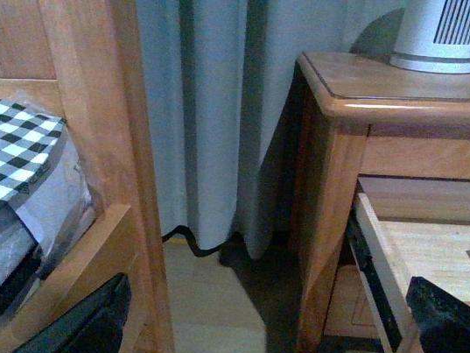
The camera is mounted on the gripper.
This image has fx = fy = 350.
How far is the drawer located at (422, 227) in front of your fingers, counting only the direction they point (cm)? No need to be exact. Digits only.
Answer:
27
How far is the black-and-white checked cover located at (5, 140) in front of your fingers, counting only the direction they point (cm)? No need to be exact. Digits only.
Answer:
18
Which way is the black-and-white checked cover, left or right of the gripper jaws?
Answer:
left
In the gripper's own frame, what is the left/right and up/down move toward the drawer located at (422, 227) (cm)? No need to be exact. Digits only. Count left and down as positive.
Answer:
-21, 15
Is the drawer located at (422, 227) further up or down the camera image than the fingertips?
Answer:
up
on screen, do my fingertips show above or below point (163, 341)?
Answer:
above
